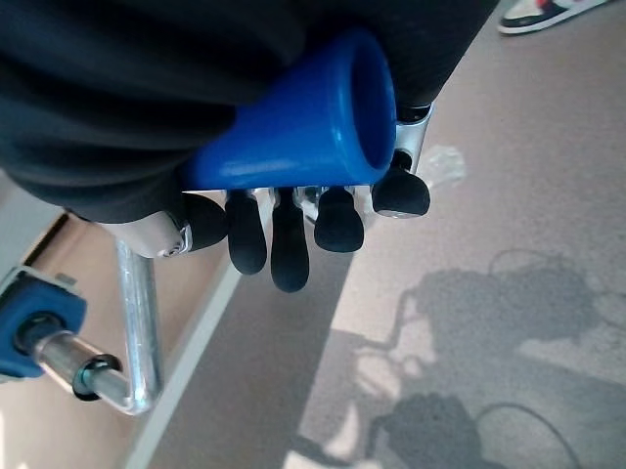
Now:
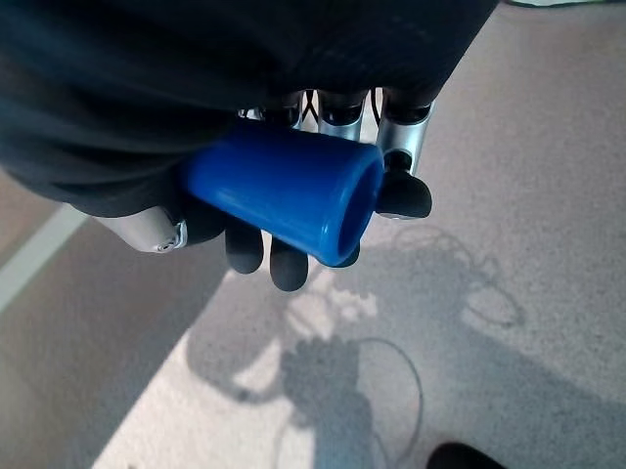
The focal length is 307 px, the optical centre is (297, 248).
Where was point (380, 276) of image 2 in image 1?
[466, 322]
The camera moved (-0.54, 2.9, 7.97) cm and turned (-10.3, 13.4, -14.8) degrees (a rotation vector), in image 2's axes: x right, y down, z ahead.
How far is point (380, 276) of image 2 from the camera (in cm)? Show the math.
Match in image 1: (466, 322)
Lens distortion: small
With the camera's turn undone = (466, 322) rotated by (10.3, -13.4, 14.8) degrees = (364, 289)
Disparity in x = 364 - 380 = -16 px
Pixels from centre = 364 - 297 = 67 px
Depth = (focal length · move right - pixels from centre · move ahead) / disparity = (307 · (-0.54) - 67 · 7.97) / (-16) = (-165.78 - 533.99) / (-16) = -699.77 / (-16) = 43.7 cm
